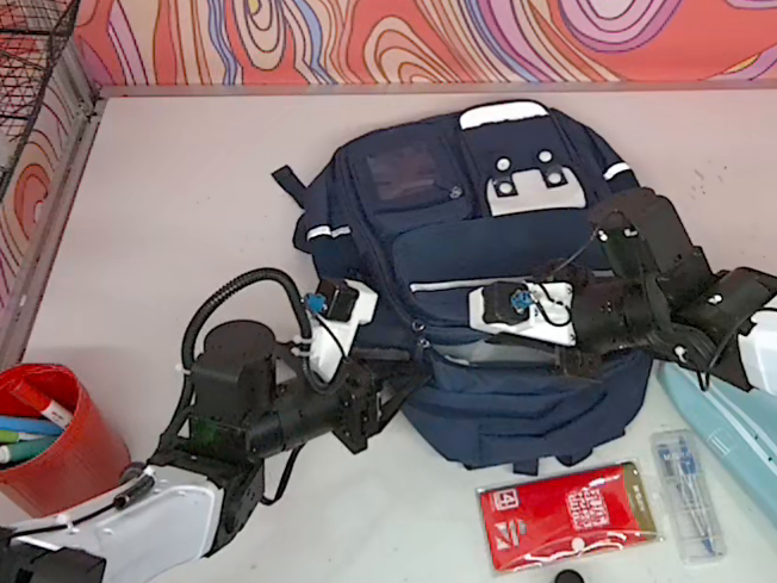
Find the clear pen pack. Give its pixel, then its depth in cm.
(679, 463), 88.5 cm
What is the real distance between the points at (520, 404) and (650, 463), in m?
0.159
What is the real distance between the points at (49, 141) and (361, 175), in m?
0.478
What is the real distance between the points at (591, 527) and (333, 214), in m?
0.443
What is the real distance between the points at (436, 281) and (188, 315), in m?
0.280
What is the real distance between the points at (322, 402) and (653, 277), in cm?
30.7
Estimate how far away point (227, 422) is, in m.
0.683
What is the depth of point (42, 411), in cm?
81.5
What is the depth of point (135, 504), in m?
0.556
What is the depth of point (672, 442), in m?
0.903
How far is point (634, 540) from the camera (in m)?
0.837
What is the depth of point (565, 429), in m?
0.847
